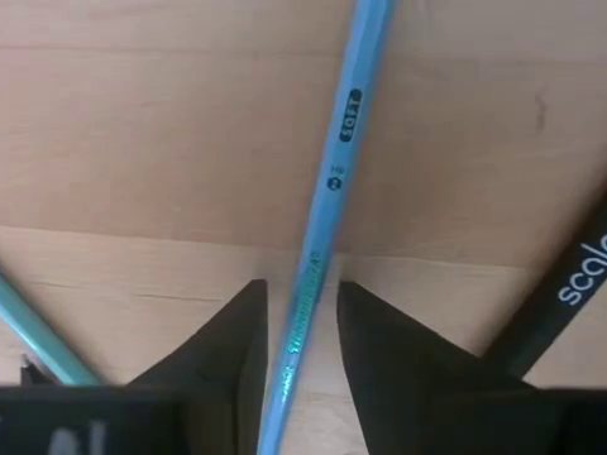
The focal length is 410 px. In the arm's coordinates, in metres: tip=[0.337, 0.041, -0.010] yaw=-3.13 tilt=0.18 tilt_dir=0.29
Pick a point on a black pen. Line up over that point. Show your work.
Black pen: at (594, 272)
Going straight down, the gripper lands at: (310, 297)
Error right in the picture: about 0.062 m
Error up in the picture: about 0.016 m
Picture right, in the arm's axes = (cos(yaw), sin(yaw)) = (cos(-3.13), sin(-3.13)) = (-1.000, -0.012)
Picture up, in the arm's axes = (-sin(yaw), cos(yaw)) = (0.012, -1.000)
Move = error right * picture right + error up * picture up = 0.062 * (-1.000, -0.012) + 0.016 * (0.012, -1.000) = (-0.062, -0.017) m
Target = tip + move = (0.337, 0.041) + (-0.062, -0.017) = (0.275, 0.024) m
Length of the move = sqrt((-0.062)^2 + (-0.017)^2) = 0.064 m
Lined up before moving (within 0.02 m)? 0.064 >= 0.02, so no
